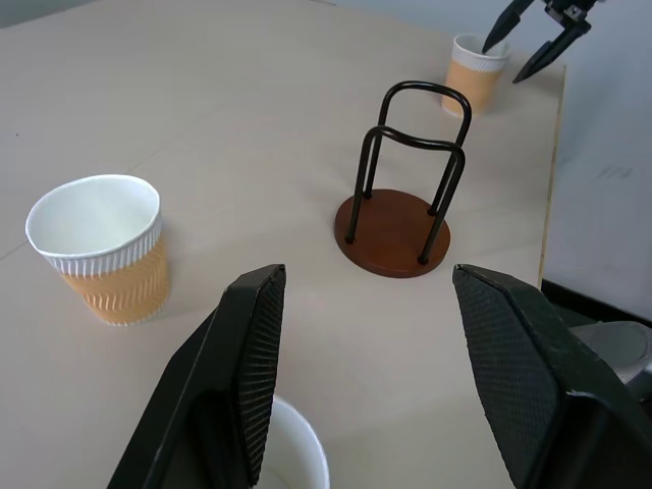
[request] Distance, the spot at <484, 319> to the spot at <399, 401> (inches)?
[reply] 8.3in
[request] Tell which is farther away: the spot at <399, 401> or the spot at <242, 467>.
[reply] the spot at <399, 401>
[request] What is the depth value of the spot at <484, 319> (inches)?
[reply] 3.3in
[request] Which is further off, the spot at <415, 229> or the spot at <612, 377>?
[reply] the spot at <415, 229>
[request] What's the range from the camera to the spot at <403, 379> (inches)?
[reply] 11.2in
